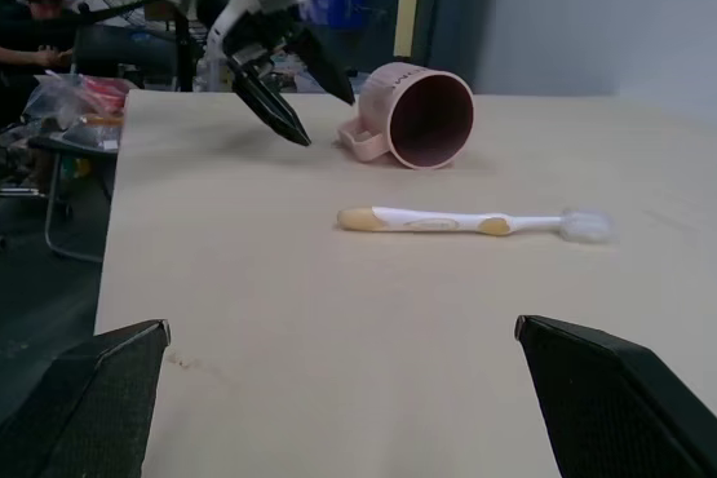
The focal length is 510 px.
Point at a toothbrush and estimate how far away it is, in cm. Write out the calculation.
Position in the image: (460, 222)
Edge pixels: (337, 215), (611, 229)
Apparent span = √((611 − 337)² + (229 − 215)²) = 274 px
Real span ≈ 18.0 cm
Depth = focal length × real span ÷ apparent span = 510 × 18.0 ÷ 274 = 33.5 cm
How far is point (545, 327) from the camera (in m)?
0.095
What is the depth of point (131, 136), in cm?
48.7
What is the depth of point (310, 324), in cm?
24.2
